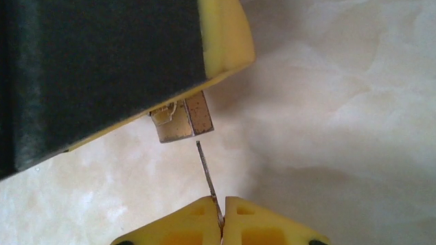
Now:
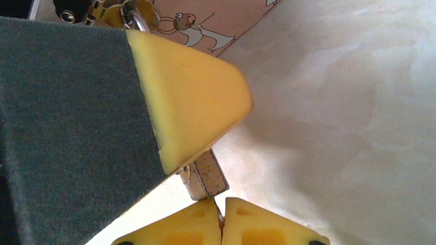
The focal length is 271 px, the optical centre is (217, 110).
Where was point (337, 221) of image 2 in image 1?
[324, 161]
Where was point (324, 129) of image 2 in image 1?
[321, 73]
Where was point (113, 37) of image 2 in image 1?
moved
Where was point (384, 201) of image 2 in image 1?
[376, 138]
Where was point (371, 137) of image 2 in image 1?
[370, 80]
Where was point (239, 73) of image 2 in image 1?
moved
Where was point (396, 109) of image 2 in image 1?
[397, 55]
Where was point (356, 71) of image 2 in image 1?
[361, 21]
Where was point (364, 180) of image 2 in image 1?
[359, 119]
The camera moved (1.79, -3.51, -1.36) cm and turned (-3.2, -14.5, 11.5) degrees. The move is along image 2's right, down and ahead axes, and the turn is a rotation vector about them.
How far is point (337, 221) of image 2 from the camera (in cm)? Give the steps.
Same point in image 1: (324, 161)
Lens distortion: small
Without the rotation = (324, 161) rotated by (3.2, 14.5, -11.5) degrees = (421, 119)
Parallax in y = 119 - 221 = -102 px
Pixels from centre = 119 - 110 = 9 px
Depth = (focal length × move down - pixels from centre × move ahead) / parallax = (271 × (-3.51) - 9 × (-1.36)) / (-102) = (-951.21 - (-12.24)) / (-102) = -938.97 / (-102) = 9.2 cm
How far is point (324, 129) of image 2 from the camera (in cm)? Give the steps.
Same point in image 1: (321, 73)
Lens distortion: small
Without the rotation = (321, 73) rotated by (3.2, 14.5, -11.5) degrees = (398, 20)
Parallax in y = 20 - 129 = -109 px
Pixels from centre = 20 - 110 = -90 px
Depth = (focal length × move down - pixels from centre × move ahead) / parallax = (271 × (-3.51) - (-90) × (-1.36)) / (-109) = (-951.21 - 122.4) / (-109) = -1073.61 / (-109) = 9.8 cm
